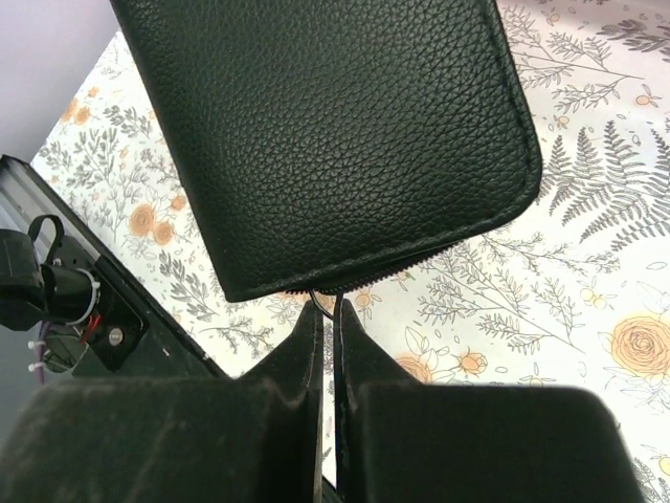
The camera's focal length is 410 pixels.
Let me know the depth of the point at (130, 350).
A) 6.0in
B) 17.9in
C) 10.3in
B) 17.9in
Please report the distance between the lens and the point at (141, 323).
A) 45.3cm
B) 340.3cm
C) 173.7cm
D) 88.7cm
A) 45.3cm
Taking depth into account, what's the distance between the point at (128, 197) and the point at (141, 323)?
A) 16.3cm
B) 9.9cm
A) 16.3cm
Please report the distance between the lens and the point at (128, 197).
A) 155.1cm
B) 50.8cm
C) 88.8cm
B) 50.8cm
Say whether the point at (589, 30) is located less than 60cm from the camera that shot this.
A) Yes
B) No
A) Yes
